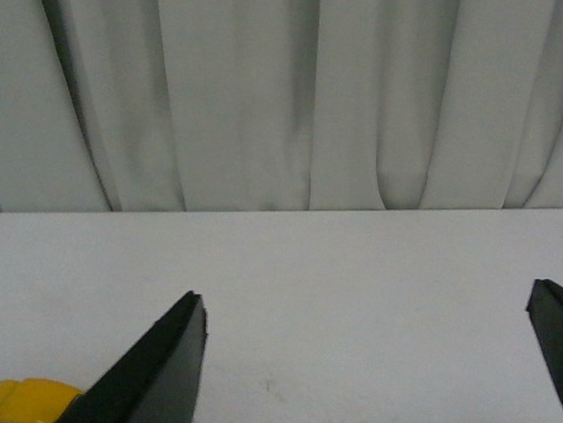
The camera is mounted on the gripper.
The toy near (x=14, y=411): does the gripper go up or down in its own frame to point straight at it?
down
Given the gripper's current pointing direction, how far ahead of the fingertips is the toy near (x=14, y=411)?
126 millimetres
